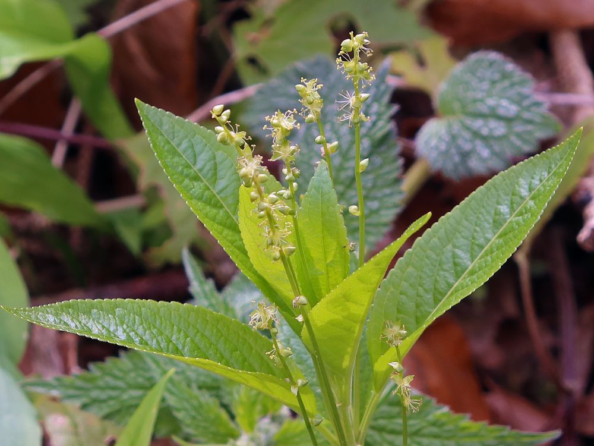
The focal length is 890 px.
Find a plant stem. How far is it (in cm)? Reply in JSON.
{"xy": [325, 148], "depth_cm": 18.6}
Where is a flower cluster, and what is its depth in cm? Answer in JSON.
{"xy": [261, 176], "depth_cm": 17.0}
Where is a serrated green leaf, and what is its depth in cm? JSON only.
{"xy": [464, 248], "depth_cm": 20.0}
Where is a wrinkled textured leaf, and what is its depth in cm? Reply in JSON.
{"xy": [173, 337], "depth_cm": 19.1}
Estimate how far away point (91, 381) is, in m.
0.259
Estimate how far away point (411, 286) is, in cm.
20.3
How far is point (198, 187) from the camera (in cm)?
20.0
